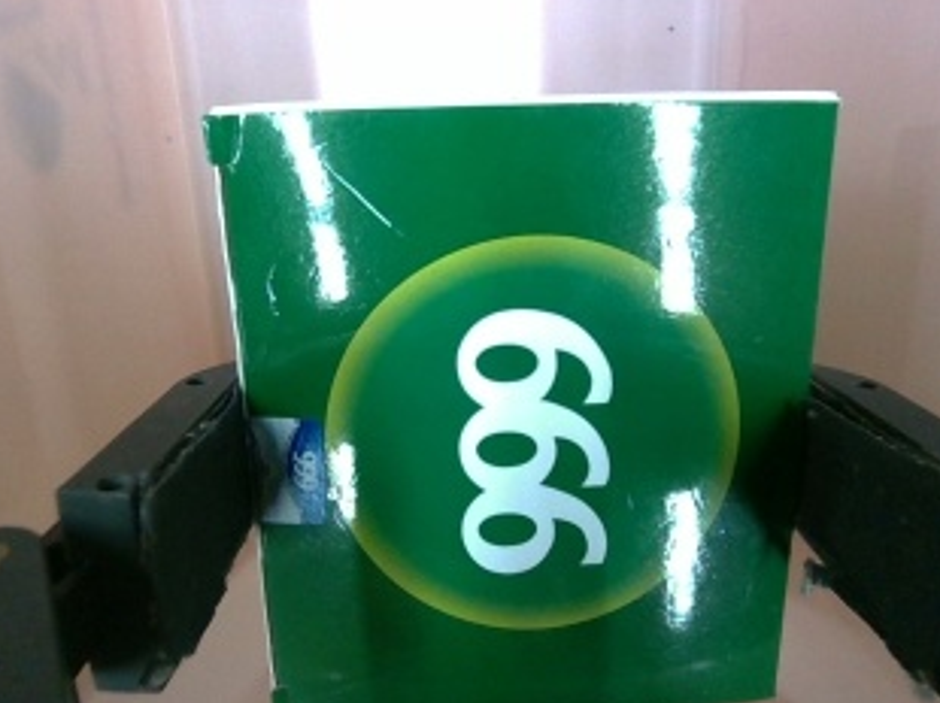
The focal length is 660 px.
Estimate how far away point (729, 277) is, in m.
0.081
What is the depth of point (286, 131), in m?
0.076
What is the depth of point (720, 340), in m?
0.083
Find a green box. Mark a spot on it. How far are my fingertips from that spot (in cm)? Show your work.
Where the fingertips would meet: at (511, 404), depth ≈ 11.2 cm
Green box: at (526, 271), depth ≈ 8.0 cm
Forward = object depth - fingertip depth = 8.0 - 11.2 = -3.2 cm
Right of the fingertips ≈ -0.1 cm
Down from the fingertips ≈ -1.8 cm
Distance = sqrt(forward^2 + right^2 + down^2) = sqrt((-3.2)^2 + (-0.1)^2 + (-1.8)^2) = 3.7 cm
